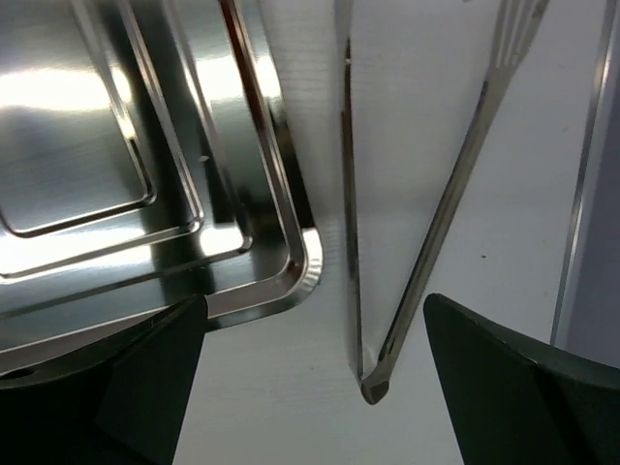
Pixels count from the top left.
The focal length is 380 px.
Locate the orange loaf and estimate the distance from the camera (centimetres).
No orange loaf in view.
Point to the table.
(x=315, y=383)
is the spot at pixel (x=332, y=392) further away than 56 centimeters from cam
No.
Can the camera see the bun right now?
No.
distance camera the spot at pixel (x=353, y=190)
Roughly 22.9 centimeters.
